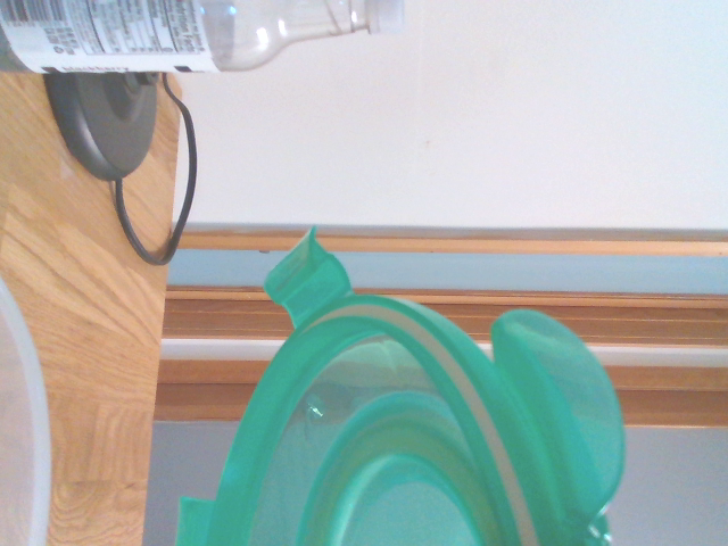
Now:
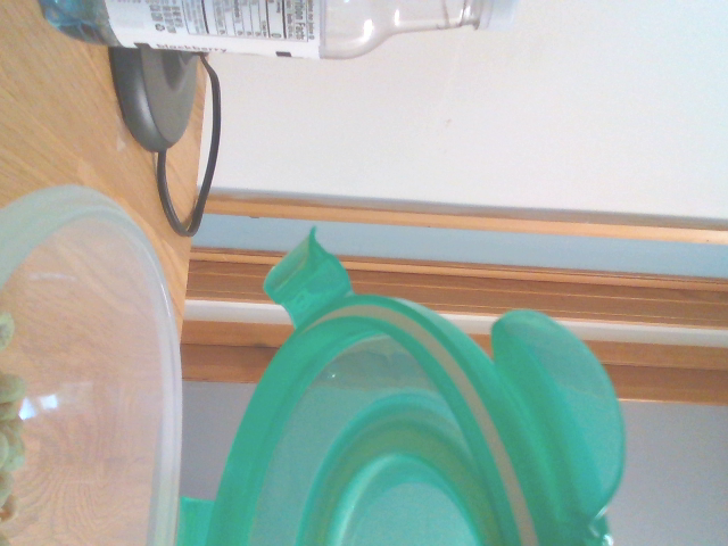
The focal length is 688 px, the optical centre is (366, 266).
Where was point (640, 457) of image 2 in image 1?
[685, 487]
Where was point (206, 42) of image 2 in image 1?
[106, 62]
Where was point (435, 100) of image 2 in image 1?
[411, 122]
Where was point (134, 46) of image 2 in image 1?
[44, 70]
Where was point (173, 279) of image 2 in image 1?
[144, 307]
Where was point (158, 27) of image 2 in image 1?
[57, 50]
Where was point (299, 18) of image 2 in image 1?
[185, 31]
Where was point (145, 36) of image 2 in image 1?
[48, 60]
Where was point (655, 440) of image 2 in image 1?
[700, 468]
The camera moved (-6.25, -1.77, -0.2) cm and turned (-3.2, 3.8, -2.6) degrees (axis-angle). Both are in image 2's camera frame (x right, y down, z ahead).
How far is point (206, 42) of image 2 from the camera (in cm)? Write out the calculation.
Same point in image 1: (106, 62)
Lens distortion: small
Without the rotation = (106, 62) rotated by (3.2, -3.8, 2.6) degrees = (58, 0)
Parallax in x = 58 - 206 = -148 px
Pixels from centre = 58 - 366 = -308 px
Depth = (focal length · move right - pixels from centre · move ahead) / parallax = (688 · (-6.25) - (-308) · (-0.2)) / (-148) = (-4300 - 61.6) / (-148) = -4361.6 / (-148) = 29.5 cm
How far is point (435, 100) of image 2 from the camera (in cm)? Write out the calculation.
Same point in image 1: (411, 122)
Lens distortion: small
Without the rotation = (411, 122) rotated by (3.2, -3.8, 2.6) degrees = (373, 83)
Parallax in x = 373 - 435 = -62 px
Pixels from centre = 373 - 366 = 7 px
Depth = (focal length · move right - pixels from centre · move ahead) / parallax = (688 · (-6.25) - 7 · (-0.2)) / (-62) = (-4300 - (-1.4)) / (-62) = -4298.6 / (-62) = 69.3 cm
